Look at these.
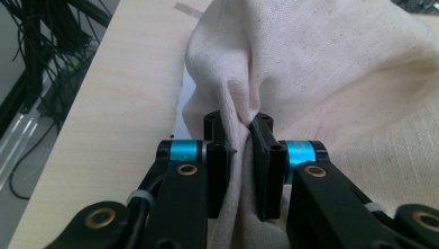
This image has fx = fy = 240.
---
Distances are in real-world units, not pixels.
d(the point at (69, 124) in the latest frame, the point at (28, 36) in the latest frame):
33 inches.
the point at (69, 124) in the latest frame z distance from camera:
8 inches.
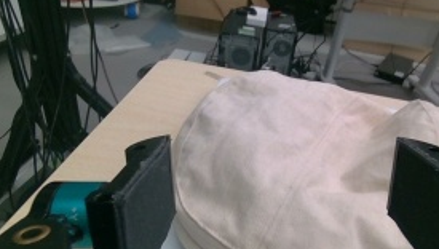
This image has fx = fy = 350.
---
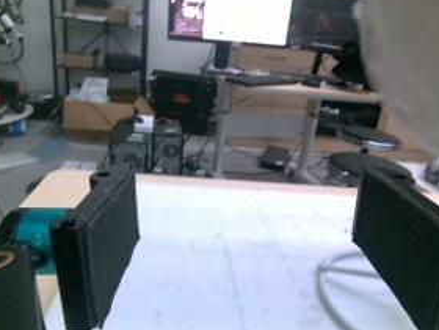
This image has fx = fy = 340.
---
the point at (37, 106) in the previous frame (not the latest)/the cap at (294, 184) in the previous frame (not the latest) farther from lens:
The point at (37, 106) in the previous frame (not the latest).
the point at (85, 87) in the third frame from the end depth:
9 inches.
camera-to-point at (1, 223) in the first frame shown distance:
29 inches.
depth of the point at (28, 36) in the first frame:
31 inches.
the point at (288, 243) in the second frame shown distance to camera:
7 inches.
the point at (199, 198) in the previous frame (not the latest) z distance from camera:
8 inches.
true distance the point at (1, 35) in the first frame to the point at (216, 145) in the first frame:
59 inches.
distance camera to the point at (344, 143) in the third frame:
112 inches.
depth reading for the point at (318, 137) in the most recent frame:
110 inches.
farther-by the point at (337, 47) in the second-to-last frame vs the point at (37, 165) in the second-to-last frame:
24 inches.
